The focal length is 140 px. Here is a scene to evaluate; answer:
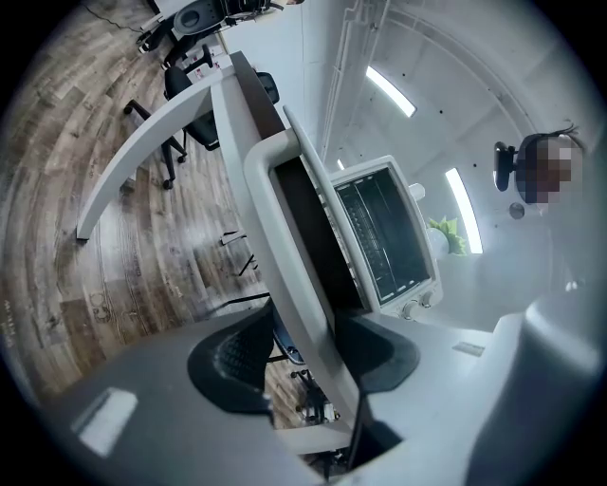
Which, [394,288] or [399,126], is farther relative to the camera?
[399,126]

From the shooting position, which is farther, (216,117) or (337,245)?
(216,117)

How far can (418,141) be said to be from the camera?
215.0 centimetres

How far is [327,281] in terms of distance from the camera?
10.5 cm

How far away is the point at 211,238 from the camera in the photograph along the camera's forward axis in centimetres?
109.0

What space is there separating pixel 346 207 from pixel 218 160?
227.3 cm

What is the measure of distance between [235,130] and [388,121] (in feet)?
13.728

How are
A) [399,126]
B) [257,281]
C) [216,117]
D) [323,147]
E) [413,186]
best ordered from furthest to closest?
[323,147]
[399,126]
[257,281]
[413,186]
[216,117]

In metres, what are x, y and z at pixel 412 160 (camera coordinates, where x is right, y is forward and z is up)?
(2.427, 2.572, 1.789)

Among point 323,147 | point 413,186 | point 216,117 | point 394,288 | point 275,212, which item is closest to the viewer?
point 275,212

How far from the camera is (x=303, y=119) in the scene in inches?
132.40

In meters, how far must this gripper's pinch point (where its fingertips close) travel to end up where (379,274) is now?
0.281

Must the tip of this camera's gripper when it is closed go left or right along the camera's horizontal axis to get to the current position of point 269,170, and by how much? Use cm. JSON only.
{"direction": "left", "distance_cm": 3.5}

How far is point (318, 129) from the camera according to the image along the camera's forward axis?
3935 millimetres

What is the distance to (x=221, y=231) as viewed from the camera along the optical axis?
130.4 centimetres

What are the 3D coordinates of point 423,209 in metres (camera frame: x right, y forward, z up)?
(2.843, 2.841, 0.726)

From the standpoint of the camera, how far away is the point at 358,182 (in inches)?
13.55

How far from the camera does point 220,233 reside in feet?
4.184

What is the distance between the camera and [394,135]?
8.725 feet

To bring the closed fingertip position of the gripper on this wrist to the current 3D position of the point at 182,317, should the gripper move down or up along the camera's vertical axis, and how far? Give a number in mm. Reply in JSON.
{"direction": "down", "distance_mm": 336}

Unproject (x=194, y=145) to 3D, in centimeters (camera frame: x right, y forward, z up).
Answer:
(-123.4, 119.6, 105.0)

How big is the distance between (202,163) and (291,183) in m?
1.834

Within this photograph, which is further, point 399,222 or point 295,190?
point 399,222

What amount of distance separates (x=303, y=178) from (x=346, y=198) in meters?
0.269

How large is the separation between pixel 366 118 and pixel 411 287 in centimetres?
470.4

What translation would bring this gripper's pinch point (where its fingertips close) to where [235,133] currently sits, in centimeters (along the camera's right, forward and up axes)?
(-7.8, 0.7, 16.1)

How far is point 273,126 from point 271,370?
5.188ft
